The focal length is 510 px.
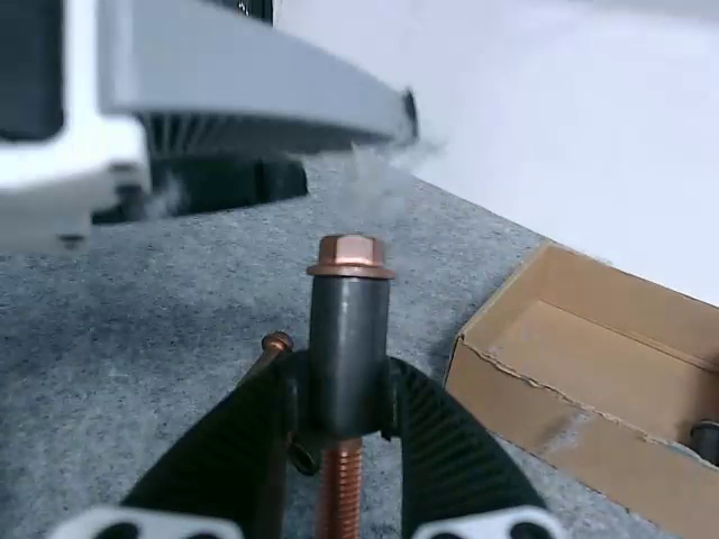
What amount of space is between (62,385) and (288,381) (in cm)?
22.9

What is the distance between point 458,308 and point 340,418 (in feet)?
0.931

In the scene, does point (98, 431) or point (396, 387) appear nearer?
point (396, 387)

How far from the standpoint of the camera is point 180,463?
8.1cm

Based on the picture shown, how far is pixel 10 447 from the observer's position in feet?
0.782

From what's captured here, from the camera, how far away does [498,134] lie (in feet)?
1.665

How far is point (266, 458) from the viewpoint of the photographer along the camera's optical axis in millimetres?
86

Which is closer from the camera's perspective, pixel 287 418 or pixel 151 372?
pixel 287 418

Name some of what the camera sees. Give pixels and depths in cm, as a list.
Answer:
- copper-coloured bolt [352,254]: 11.2 cm
- dark sleeve [348,331]: 10.6 cm

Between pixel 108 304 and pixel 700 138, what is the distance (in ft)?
1.472

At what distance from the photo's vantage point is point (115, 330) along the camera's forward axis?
0.315m

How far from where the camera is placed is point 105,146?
0.301ft

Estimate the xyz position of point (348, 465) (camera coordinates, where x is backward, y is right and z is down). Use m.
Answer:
(-0.111, -0.005, 0.043)

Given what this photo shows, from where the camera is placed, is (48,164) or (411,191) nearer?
(48,164)

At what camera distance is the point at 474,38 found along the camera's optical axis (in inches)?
19.53

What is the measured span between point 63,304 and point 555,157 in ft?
1.372

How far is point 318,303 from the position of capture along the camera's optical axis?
0.110 meters

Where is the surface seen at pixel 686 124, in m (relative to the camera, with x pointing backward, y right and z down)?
(-0.397, 0.245, -0.114)
